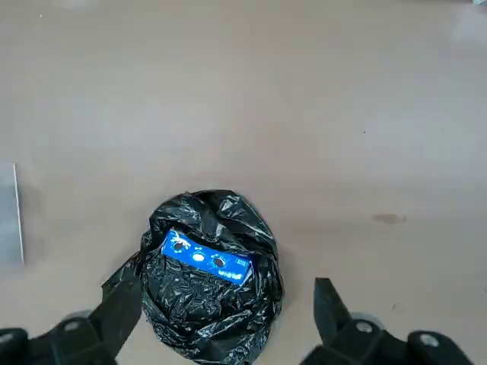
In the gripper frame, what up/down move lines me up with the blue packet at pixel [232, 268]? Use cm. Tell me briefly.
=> It's 17cm down.
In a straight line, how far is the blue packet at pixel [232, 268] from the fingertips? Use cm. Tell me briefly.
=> It's 45cm.
